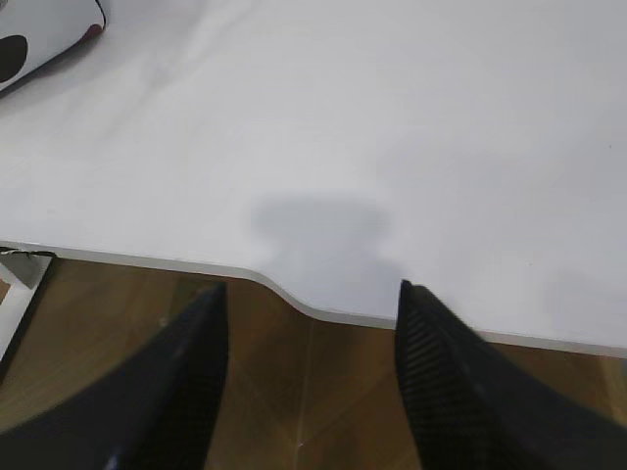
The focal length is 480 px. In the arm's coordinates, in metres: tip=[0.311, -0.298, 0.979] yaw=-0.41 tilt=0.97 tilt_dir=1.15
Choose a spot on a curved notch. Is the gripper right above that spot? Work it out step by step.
Curved notch: pixel (285, 288)
Spot straight below the gripper: (299, 429)
Error right in the picture ≈ -0.010 m
Error up in the picture ≈ 0.090 m
Picture right, in the arm's axes = (cos(yaw), sin(yaw)) = (cos(-0.41), sin(-0.41)) = (0.917, -0.399)
Picture up, in the arm's axes = (-sin(yaw), cos(yaw)) = (0.399, 0.917)
Move = error right * picture right + error up * picture up = -0.010 * (0.917, -0.399) + 0.090 * (0.399, 0.917) = (0.027, 0.087) m
Goal = tip + move = (0.311, -0.298) + (0.027, 0.087) = (0.338, -0.211) m
Length of the move = sqrt(0.027^2 + 0.087^2) = 0.091 m
Lined up (within 0.02 m)? 0.091 >= 0.02, so no
